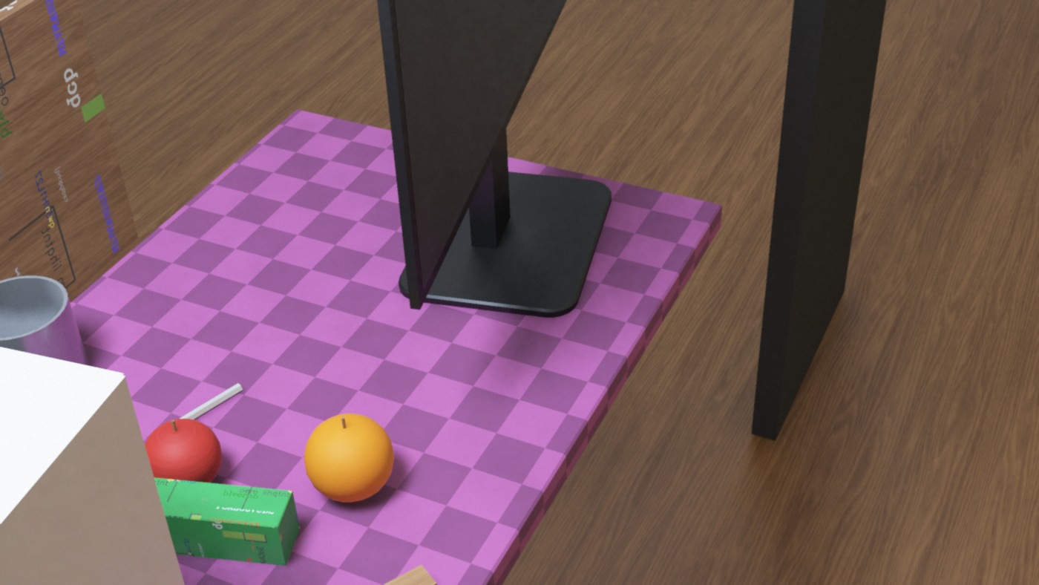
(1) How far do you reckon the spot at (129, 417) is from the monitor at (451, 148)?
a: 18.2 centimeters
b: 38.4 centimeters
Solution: b
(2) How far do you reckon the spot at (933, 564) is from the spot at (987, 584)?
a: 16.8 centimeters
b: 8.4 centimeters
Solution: b
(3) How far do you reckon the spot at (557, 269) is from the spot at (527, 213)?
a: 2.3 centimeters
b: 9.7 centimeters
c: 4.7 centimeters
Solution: b
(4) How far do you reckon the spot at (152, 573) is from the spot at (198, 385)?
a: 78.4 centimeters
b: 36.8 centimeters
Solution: b
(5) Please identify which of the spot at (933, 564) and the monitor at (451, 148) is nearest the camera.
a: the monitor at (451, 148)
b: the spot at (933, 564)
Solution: a
